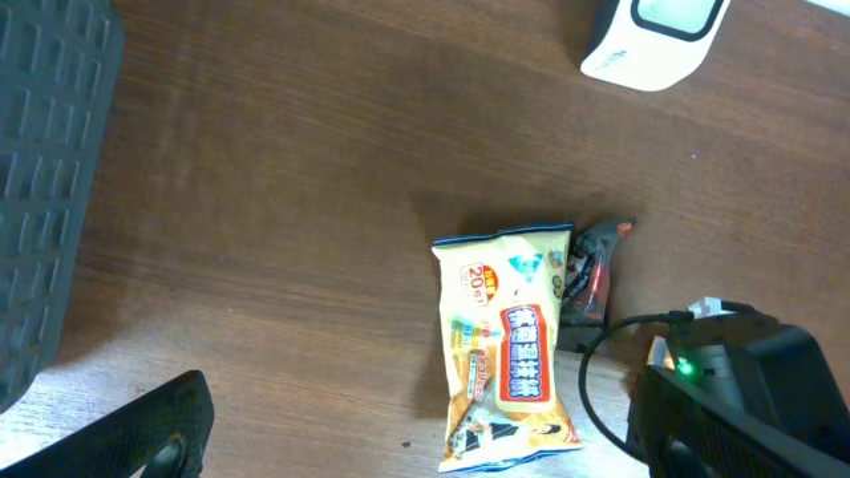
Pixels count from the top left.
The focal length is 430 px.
* **the snack bag at (509,429) side relative to gripper (left/right):** right
* **the snack bag at (509,429) camera distance:** 14.1in
* **wrist cam up-down from the gripper's centerline to the snack bag at (509,429):** down: 9.0in
